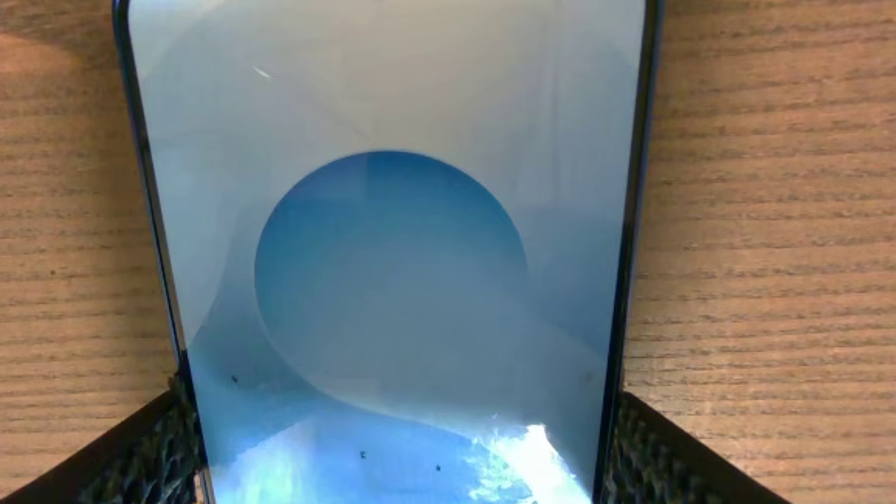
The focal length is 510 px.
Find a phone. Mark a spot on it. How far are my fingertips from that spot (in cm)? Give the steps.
Where the fingertips would meet: at (399, 424), depth ≈ 9.5 cm
Phone: at (391, 112), depth ≈ 7.3 cm
Forward = object depth - fingertip depth = 7.3 - 9.5 = -2.2 cm
Right of the fingertips ≈ -0.1 cm
Down from the fingertips ≈ -5.3 cm
Straight-line distance = √(forward² + right² + down²) = √((-2.2)² + (-0.1)² + (-5.3)²) = 5.7 cm
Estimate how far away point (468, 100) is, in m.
0.072
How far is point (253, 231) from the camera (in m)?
0.079
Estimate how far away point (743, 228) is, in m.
0.085
